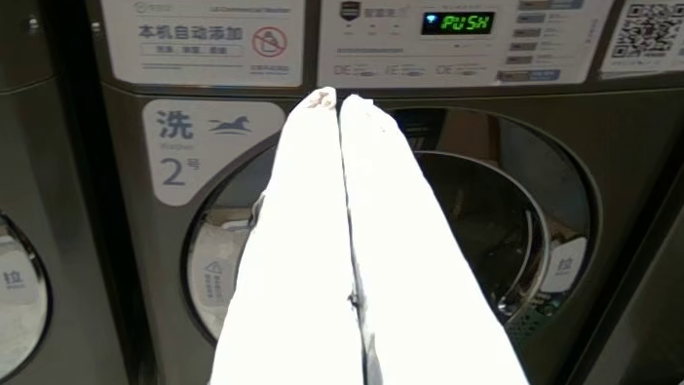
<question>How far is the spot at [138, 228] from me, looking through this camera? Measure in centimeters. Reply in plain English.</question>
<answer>From the viewpoint of this photo, the spot at [138, 228] is 78.2 centimeters away.</answer>
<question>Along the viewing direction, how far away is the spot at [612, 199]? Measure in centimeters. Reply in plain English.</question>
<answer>The spot at [612, 199] lies at roughly 83.6 centimeters from the camera.</answer>
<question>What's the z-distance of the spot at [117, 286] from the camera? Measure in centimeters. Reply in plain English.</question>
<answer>The z-distance from the camera to the spot at [117, 286] is 91.5 centimeters.</answer>
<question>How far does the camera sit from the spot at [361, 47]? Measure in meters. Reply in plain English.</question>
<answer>Seen from the camera, the spot at [361, 47] lies at a depth of 0.623 meters.</answer>
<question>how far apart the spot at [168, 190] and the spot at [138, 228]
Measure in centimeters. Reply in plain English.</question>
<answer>Taking depth into account, the spot at [168, 190] and the spot at [138, 228] are 8.7 centimeters apart.</answer>
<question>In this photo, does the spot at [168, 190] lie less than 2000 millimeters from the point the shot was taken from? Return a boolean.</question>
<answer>True</answer>
